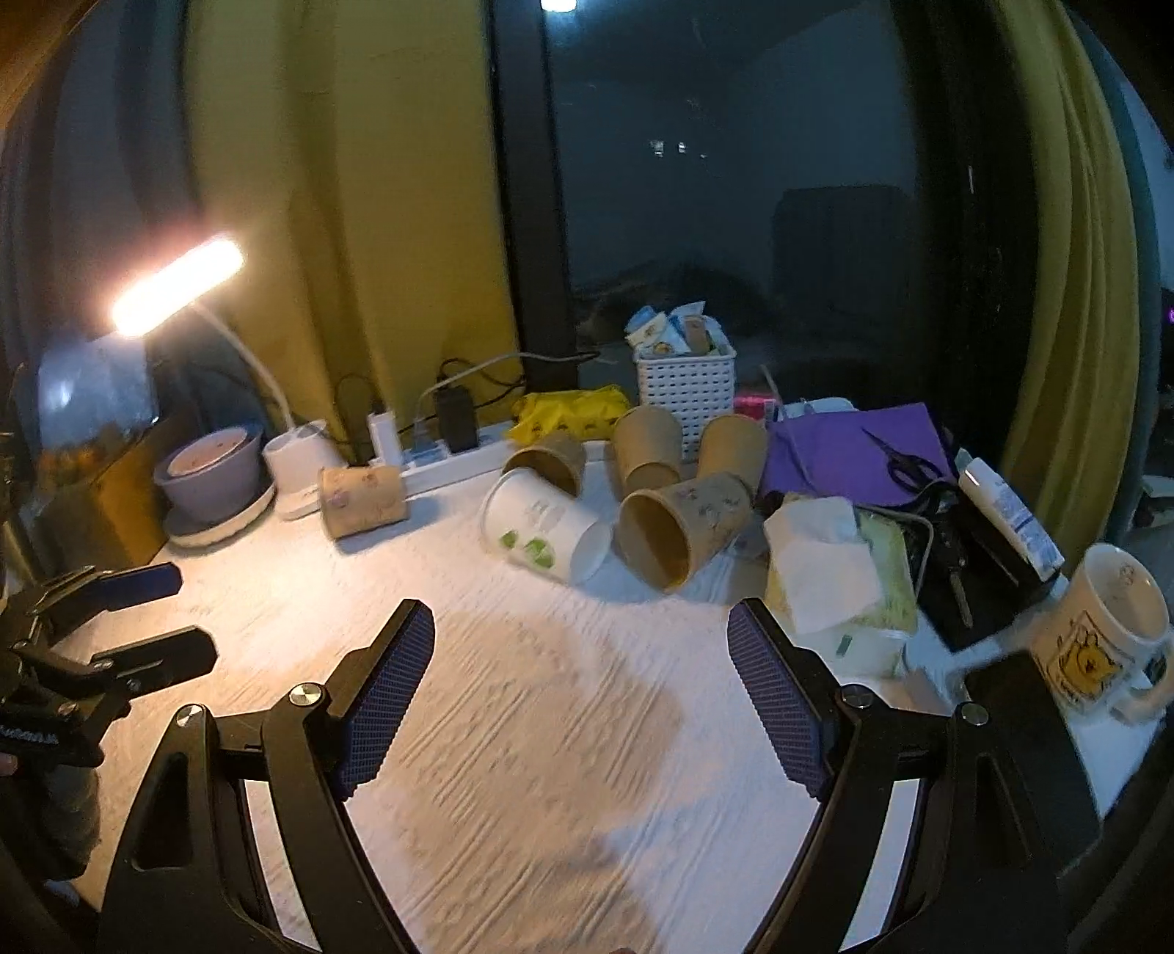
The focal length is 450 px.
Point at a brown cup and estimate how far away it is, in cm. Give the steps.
Pixel: (556, 459)
Opposite edges: (522, 448), (583, 468)
Apparent size = sqrt((583 - 522)^2 + (468 - 448)^2) = 64 px
True size: about 5.5 cm
Depth = focal length * true size / apparent size = 450 * 5.5 / 64 = 38.7 cm
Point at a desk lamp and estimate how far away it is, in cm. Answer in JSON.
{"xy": [299, 452], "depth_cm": 46.2}
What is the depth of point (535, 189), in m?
0.45
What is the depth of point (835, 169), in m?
0.54
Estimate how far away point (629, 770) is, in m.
0.20
